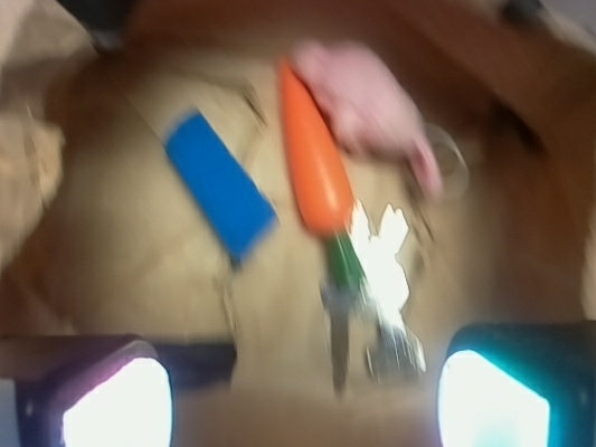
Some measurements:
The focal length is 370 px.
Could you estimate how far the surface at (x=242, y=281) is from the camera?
It's roughly 20.0 cm from the lens.
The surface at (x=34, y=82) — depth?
10.5 cm.
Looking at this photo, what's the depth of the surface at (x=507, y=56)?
I'd say 14.7 cm.
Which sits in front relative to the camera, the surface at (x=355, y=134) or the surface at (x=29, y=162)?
The surface at (x=29, y=162), it seems.
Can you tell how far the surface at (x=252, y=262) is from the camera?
The surface at (x=252, y=262) sits about 20.3 cm away.
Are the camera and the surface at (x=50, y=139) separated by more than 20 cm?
No
